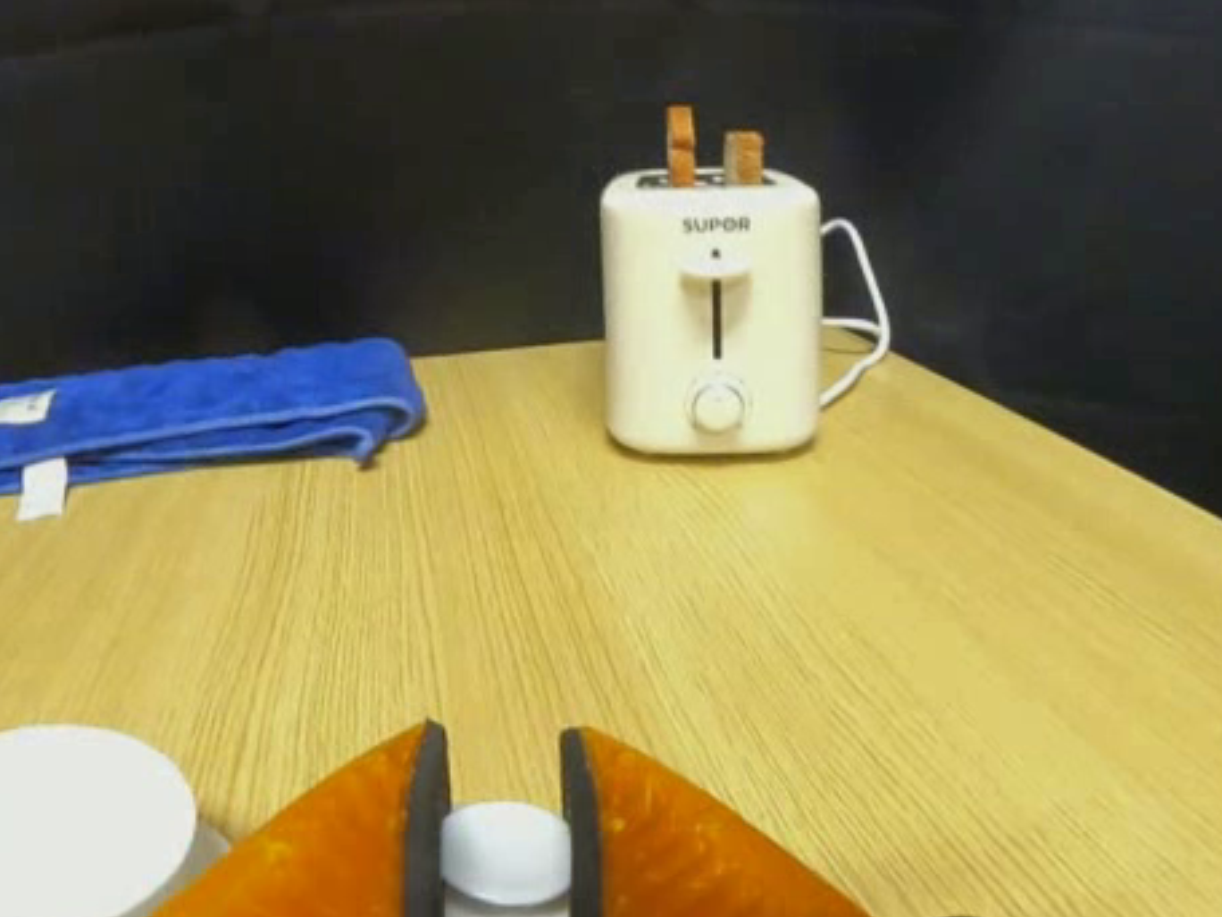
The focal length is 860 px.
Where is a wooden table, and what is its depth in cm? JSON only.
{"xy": [968, 660], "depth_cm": 27.2}
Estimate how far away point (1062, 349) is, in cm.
68.3
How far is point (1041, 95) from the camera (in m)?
0.641
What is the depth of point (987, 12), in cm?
64.3
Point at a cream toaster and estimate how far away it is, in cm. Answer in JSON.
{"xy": [716, 312], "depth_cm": 47.7}
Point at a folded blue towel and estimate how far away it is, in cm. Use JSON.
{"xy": [172, 414], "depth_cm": 59.2}
